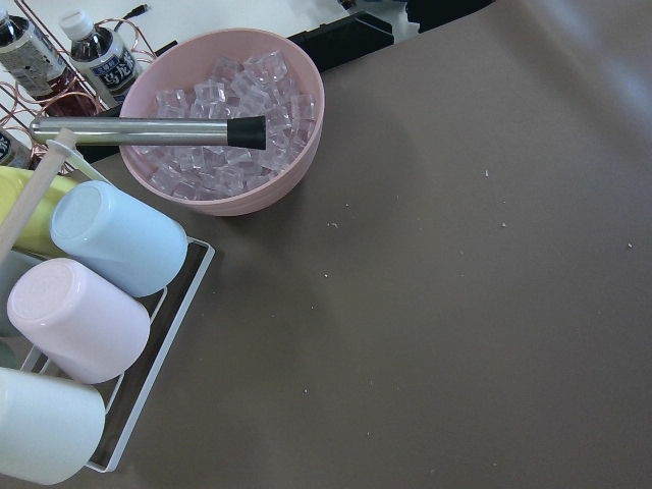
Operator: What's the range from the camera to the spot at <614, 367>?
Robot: The camera is 406 millimeters from the spot at <614, 367>.
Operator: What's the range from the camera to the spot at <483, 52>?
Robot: Depth: 548 millimeters.
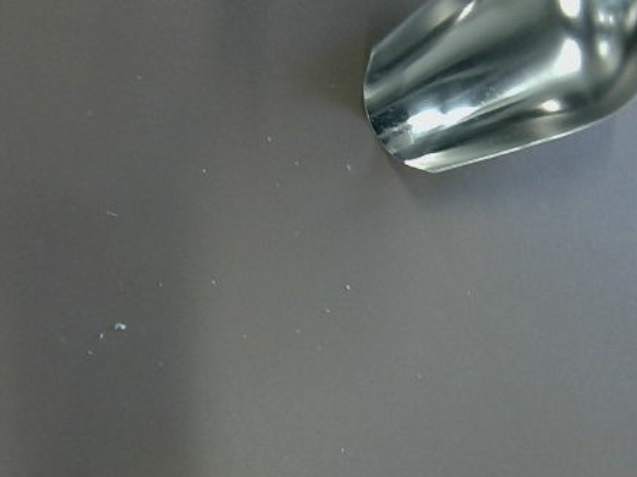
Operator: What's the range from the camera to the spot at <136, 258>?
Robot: The camera is 348 millimeters from the spot at <136, 258>.
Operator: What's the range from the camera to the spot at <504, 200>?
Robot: Depth: 358 millimeters.
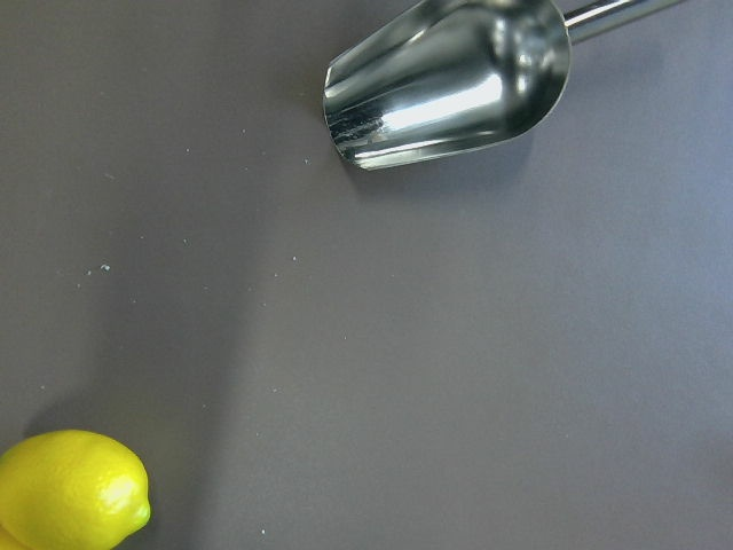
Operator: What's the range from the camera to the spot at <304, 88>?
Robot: The camera is 340 millimeters from the spot at <304, 88>.
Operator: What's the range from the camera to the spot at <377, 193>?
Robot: Depth: 346 millimeters.
